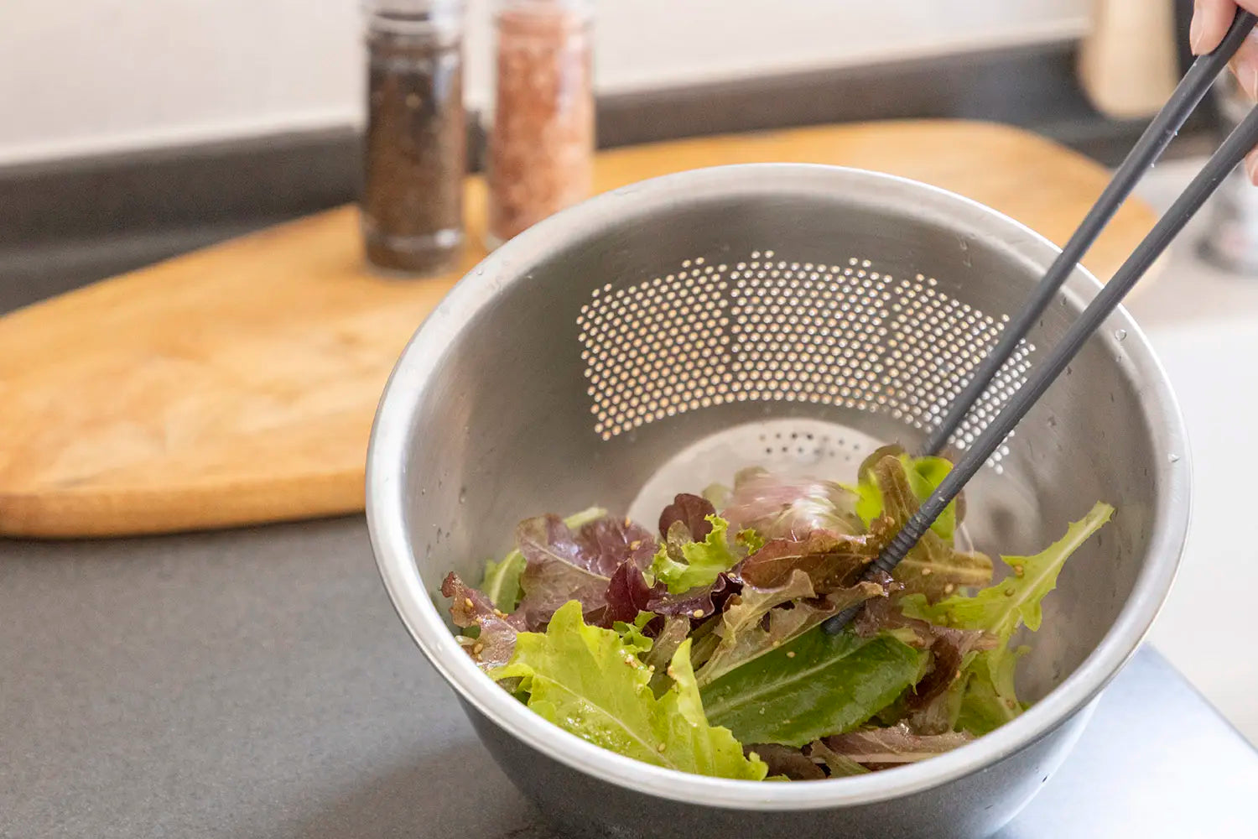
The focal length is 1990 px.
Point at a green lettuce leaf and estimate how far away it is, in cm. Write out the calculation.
Position in the image: (621, 700)
Endpoints: (516, 639), (765, 775)
Apparent size = √((765 − 516)² + (775 − 639)²) = 284 px
Actual size ≈ 7.5 cm
Depth = focal length × actual size / apparent size = 1990 × 7.5 / 284 = 52.6 cm
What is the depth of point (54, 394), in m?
0.73
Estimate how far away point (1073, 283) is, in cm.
56.4
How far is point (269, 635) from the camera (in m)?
0.65
